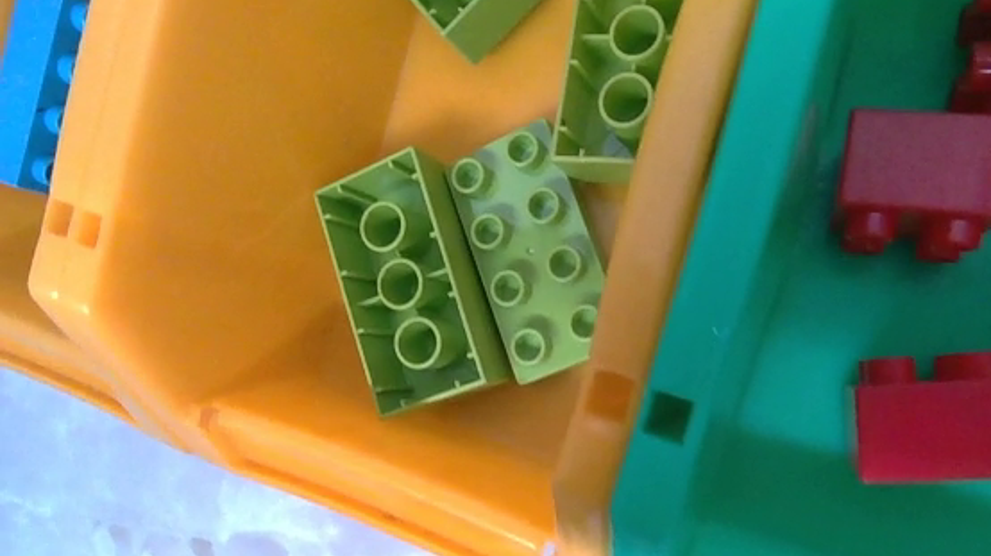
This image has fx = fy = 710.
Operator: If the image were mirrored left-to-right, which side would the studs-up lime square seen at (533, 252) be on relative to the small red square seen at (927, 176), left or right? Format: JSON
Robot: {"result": "right"}
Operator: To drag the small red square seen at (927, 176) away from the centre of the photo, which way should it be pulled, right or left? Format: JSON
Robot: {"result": "right"}
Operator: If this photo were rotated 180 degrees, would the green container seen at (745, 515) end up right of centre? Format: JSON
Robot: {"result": "no"}
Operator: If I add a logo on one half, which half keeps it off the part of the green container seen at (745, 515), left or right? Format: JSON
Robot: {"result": "left"}
